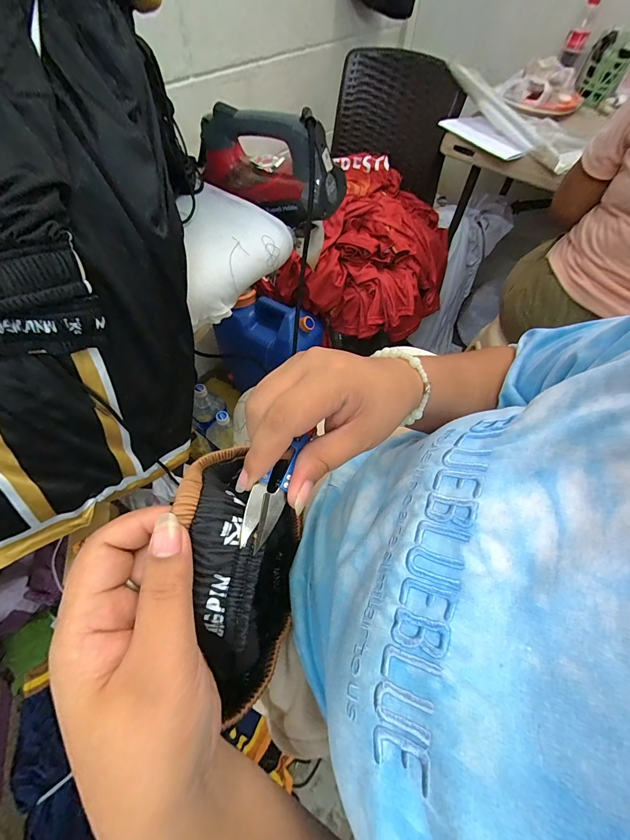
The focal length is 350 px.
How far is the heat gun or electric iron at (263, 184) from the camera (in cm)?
56.6
